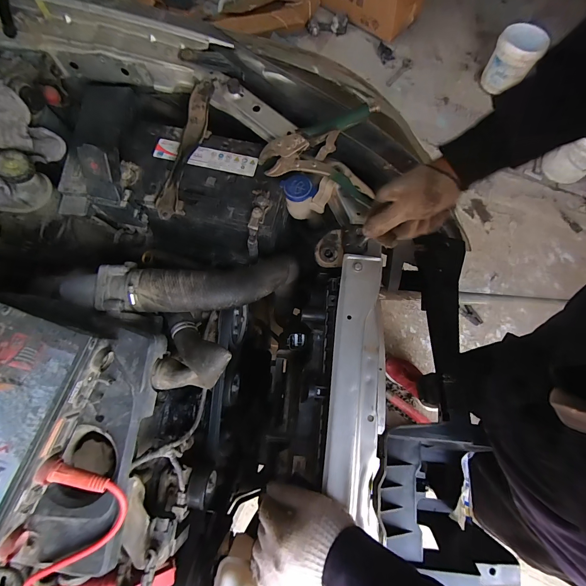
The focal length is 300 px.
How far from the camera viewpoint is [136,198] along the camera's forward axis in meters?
0.534

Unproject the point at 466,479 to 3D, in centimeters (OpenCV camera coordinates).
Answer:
(31.0, 33.2, 54.0)

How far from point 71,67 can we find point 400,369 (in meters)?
1.340

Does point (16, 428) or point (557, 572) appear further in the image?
point (557, 572)

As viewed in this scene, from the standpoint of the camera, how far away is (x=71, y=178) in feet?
1.876

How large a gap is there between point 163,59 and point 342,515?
0.792 m

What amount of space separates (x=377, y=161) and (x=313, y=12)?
88.55 inches

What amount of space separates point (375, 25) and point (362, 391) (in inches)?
91.22

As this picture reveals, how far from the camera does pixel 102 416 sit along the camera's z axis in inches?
16.90

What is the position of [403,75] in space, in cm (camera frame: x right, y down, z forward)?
(70.2, -138.1, 192.2)

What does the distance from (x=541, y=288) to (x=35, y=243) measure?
1881 mm

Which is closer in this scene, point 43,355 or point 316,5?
point 43,355

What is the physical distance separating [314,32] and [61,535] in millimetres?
2744

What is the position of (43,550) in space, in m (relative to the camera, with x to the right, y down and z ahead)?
(-0.320, 0.330, 0.390)

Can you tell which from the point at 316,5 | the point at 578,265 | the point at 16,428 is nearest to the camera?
the point at 16,428

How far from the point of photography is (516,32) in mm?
1674

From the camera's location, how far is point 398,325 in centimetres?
140.5

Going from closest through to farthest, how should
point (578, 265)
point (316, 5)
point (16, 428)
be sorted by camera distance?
point (16, 428)
point (578, 265)
point (316, 5)

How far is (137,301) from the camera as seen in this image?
49.1 centimetres

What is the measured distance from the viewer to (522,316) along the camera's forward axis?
138.0cm

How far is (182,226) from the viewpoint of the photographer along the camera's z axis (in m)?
0.601

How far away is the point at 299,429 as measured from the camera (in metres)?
0.500

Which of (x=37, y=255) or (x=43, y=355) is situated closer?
(x=43, y=355)
